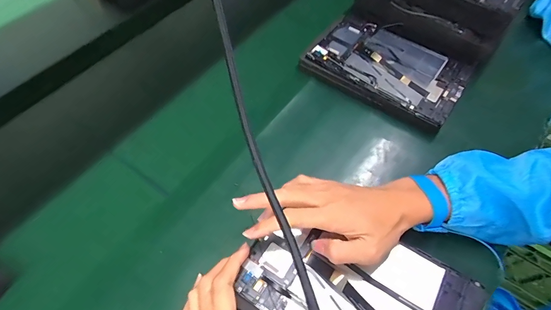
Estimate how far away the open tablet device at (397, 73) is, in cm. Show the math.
Edge pixels: (324, 32), (456, 103)
Physical size ≈ 25.6 cm
Apparent size = sqrt((456 - 324)^2 + (103 - 32)^2) = 150 px
Focal length ≈ 310 px
Depth = focal length * physical size / apparent size = 310 * 25.6 / 150 = 52.9 cm
